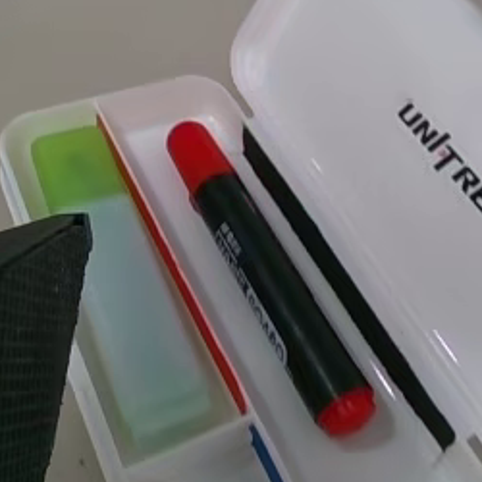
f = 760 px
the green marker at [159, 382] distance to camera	22.8 cm
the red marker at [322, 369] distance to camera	22.0 cm
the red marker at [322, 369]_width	1.8 cm
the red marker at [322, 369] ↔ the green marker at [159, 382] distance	5.0 cm
